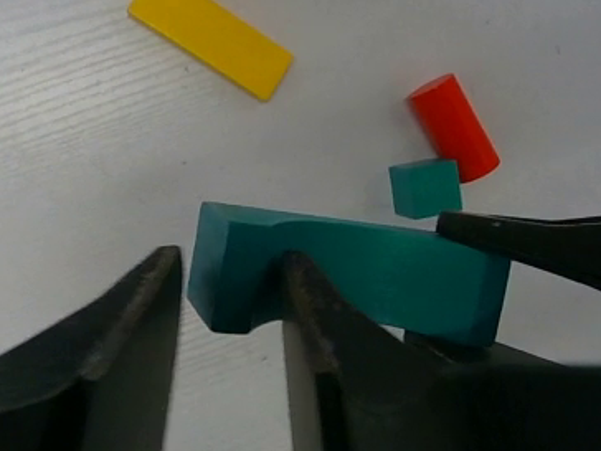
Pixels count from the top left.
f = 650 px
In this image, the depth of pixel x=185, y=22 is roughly 28 cm.
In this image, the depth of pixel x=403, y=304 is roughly 16 cm.
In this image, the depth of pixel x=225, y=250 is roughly 14 cm.
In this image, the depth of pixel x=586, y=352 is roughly 37 cm.
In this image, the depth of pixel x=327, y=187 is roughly 32 cm.
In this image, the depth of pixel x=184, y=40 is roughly 28 cm.
